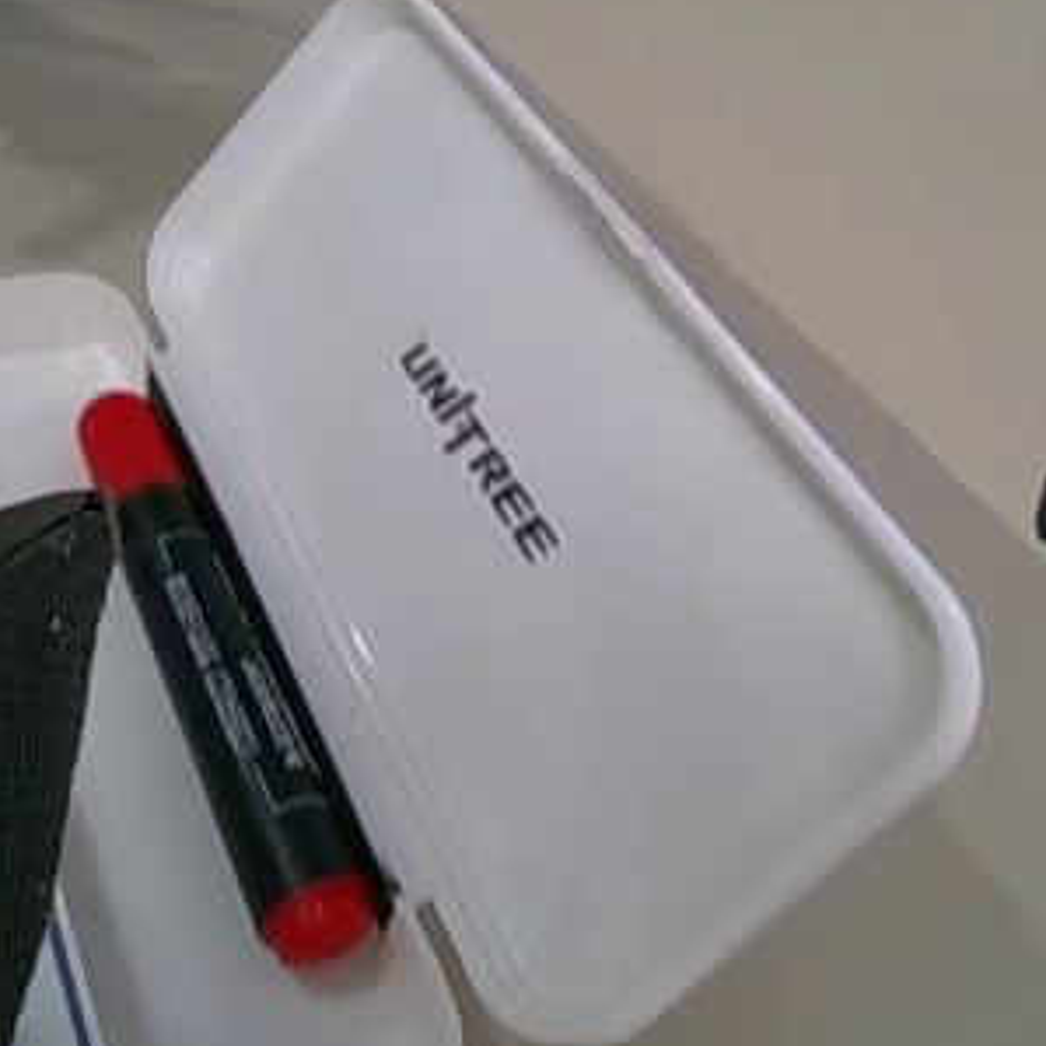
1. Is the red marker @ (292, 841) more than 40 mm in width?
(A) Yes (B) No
B
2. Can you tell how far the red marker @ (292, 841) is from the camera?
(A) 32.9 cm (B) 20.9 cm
B
